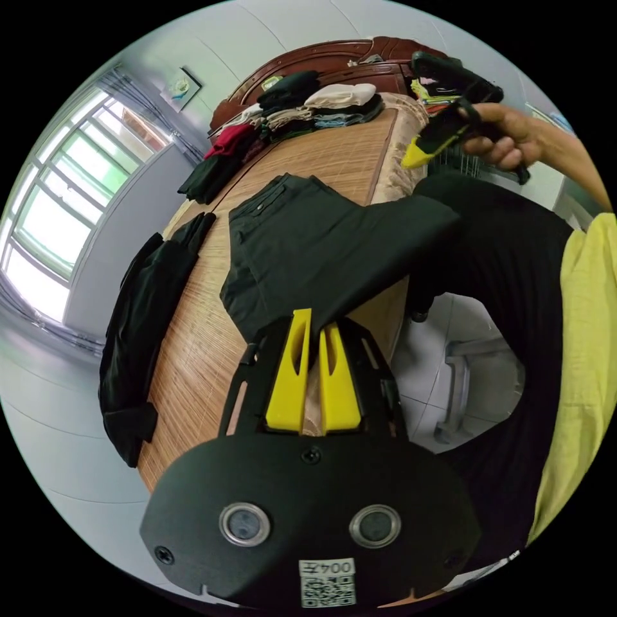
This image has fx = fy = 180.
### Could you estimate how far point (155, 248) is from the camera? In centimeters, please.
68.8 centimeters.

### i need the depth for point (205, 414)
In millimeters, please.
381 millimeters.

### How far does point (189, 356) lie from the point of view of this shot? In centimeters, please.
48.0 centimeters.

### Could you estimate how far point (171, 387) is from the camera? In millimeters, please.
476 millimeters.

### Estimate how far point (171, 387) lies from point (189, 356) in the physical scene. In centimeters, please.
14.9 centimeters.

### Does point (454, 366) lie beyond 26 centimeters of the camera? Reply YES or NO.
YES.

